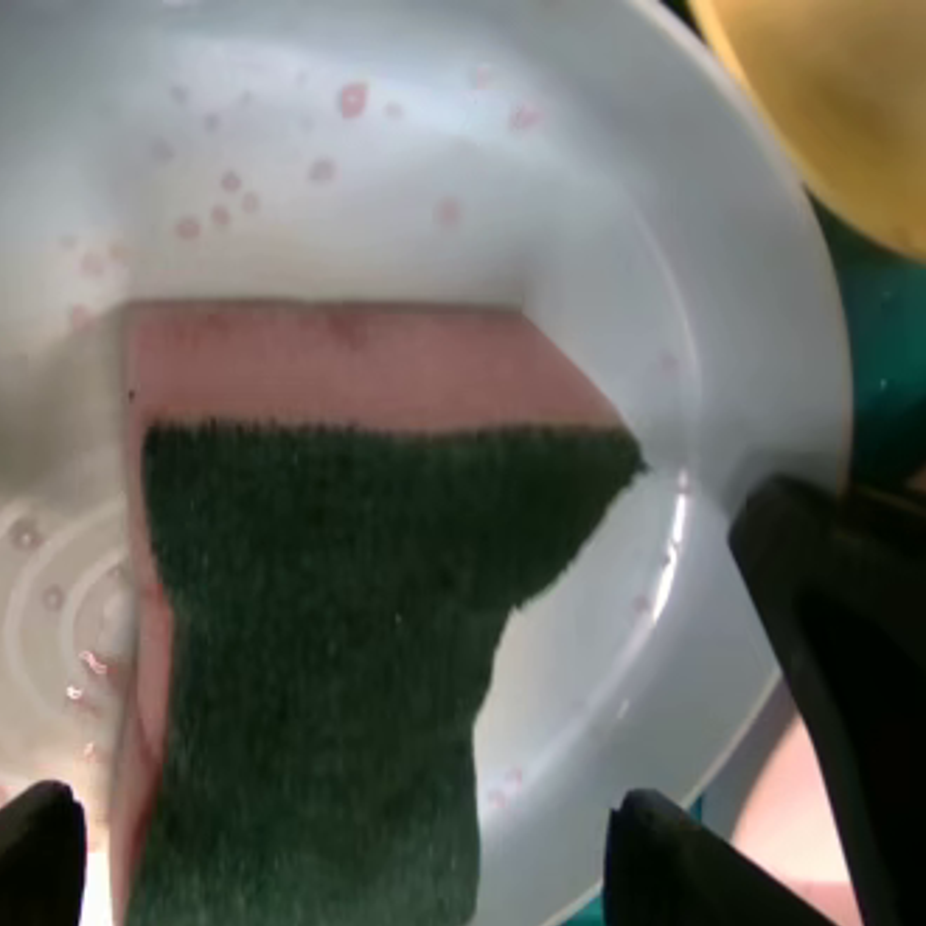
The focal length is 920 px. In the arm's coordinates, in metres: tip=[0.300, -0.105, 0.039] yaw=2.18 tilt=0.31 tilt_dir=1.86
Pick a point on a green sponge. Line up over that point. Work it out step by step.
Green sponge: pixel (357, 545)
Where the gripper would land: (298, 723)
Offset right in the image ≈ 0.006 m
Offset up in the image ≈ 0.025 m
Image right, in the arm's axes = (cos(yaw), sin(yaw)) = (cos(2.18), sin(2.18)) = (-0.572, 0.820)
Image up, in the arm's axes = (-sin(yaw), cos(yaw)) = (-0.820, -0.572)
Move = offset right × image right + offset up × image up = 0.006 × (-0.572, 0.820) + 0.025 × (-0.820, -0.572) = (-0.024, -0.009) m
Goal = tip + move = (0.300, -0.105) + (-0.024, -0.009) = (0.276, -0.114) m
Distance to move = √((-0.024)² + (-0.009)²) = 0.026 m
Lined up already (within 0.02 m)? 0.026 ≥ 0.02, so no
